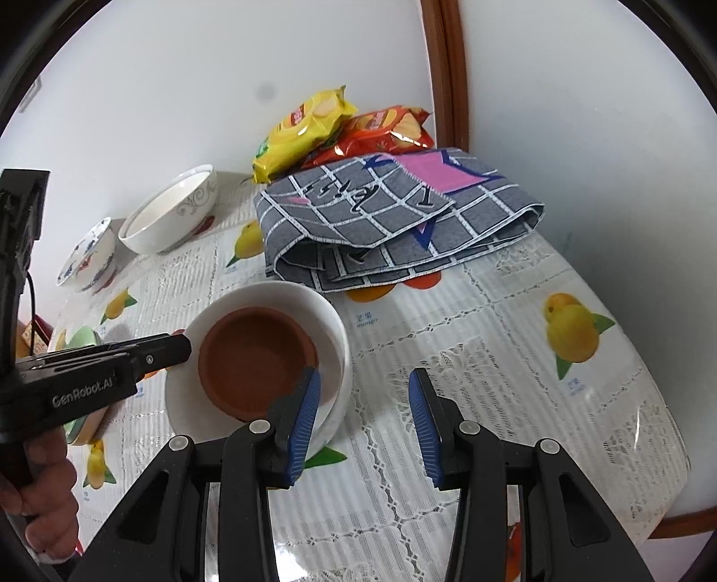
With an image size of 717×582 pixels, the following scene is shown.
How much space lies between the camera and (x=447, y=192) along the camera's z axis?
25.2 centimetres

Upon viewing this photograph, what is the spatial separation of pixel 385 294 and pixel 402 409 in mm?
96

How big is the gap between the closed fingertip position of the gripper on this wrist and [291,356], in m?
0.05

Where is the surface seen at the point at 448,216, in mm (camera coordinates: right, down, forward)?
(78, -82, 240)

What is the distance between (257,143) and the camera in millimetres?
418

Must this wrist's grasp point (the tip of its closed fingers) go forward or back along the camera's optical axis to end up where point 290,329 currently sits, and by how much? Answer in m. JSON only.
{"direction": "forward", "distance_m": 0.029}

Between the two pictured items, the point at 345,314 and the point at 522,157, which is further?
the point at 522,157

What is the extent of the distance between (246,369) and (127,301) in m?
0.31

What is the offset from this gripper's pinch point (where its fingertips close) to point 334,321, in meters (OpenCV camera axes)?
(-0.018, -0.028, 0.022)

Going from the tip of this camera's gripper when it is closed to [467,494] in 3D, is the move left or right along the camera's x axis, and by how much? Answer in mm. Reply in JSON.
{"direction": "right", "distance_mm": 23}

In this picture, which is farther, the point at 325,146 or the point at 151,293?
the point at 325,146

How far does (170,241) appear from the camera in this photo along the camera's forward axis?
0.32 meters

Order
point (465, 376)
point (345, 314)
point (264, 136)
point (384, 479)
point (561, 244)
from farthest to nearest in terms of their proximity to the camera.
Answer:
1. point (264, 136)
2. point (561, 244)
3. point (345, 314)
4. point (465, 376)
5. point (384, 479)

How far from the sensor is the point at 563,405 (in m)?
0.14

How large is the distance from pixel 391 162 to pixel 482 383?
0.801 feet

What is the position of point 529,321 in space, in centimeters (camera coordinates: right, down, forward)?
(13.0, 1.3, 19.0)

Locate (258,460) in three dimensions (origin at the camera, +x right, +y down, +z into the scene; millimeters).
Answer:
(-29, 42, 63)

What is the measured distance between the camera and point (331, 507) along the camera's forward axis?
135 mm

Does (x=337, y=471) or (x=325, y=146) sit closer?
(x=337, y=471)

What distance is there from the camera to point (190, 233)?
1.137 feet

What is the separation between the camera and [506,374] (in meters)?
0.17

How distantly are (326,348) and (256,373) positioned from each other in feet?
0.14

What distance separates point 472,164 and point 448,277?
5.94 inches

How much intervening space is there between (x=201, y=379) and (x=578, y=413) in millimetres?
249

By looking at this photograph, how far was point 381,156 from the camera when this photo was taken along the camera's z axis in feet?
0.94

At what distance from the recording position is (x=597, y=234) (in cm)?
26.5

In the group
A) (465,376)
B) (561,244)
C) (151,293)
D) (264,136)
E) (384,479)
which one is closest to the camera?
(384,479)
